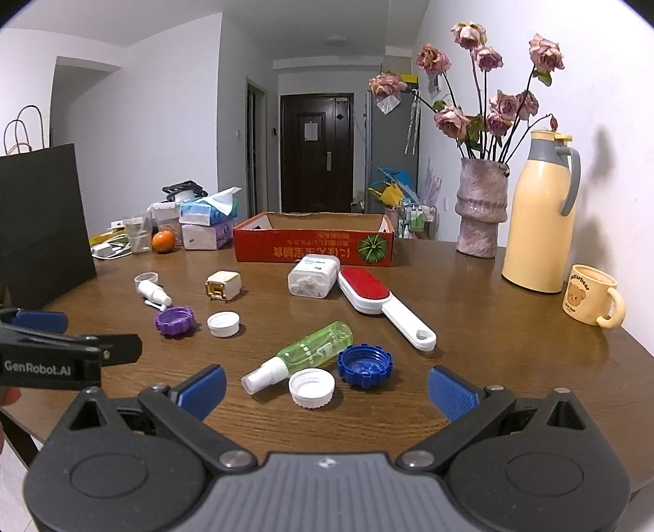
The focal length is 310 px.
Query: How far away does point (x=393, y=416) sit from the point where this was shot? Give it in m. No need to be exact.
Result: 0.24 meters
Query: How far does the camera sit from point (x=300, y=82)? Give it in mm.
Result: 4433 millimeters
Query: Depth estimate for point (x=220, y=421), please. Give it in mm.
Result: 233 millimeters
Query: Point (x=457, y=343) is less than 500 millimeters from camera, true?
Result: yes
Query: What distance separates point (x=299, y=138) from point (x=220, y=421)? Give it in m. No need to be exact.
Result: 5.07 meters
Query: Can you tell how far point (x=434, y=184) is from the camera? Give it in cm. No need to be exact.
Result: 233 centimeters
